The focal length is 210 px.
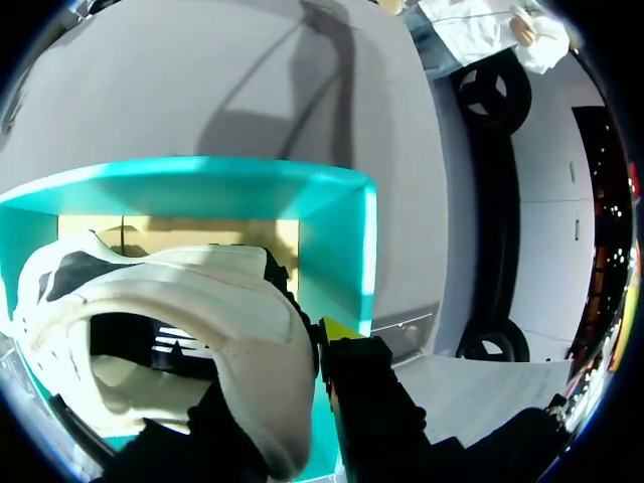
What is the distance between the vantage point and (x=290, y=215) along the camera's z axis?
213 mm

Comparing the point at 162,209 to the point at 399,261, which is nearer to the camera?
the point at 162,209

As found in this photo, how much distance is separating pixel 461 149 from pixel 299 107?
1.91m

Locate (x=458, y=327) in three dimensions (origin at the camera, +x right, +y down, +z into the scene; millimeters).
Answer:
(1305, 787, 1494)

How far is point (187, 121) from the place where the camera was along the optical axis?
0.20 meters

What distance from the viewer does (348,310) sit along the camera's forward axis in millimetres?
131

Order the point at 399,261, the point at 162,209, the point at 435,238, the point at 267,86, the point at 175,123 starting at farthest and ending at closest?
the point at 435,238, the point at 399,261, the point at 267,86, the point at 175,123, the point at 162,209

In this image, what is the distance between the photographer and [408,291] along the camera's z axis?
0.31m

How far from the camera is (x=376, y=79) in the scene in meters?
0.28

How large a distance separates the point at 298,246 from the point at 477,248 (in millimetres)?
1955

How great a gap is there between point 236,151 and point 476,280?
2072mm

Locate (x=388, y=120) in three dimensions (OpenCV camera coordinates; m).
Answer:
(0.120, -0.194, 0.289)

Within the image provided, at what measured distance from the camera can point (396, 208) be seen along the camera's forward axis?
29.5 centimetres

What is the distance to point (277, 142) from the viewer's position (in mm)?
234

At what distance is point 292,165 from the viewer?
100 millimetres

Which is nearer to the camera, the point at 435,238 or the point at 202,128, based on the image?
the point at 202,128

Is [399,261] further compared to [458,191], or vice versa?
[458,191]

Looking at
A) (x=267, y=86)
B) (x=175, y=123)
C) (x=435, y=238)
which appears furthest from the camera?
(x=435, y=238)

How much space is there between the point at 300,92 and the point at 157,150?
200 mm

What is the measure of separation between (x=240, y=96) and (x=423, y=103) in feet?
1.12

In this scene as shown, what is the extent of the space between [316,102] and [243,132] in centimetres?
11.1

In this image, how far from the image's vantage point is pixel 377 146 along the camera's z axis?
28.2 cm

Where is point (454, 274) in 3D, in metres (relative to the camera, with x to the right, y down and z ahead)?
(1.121, 0.268, 1.431)
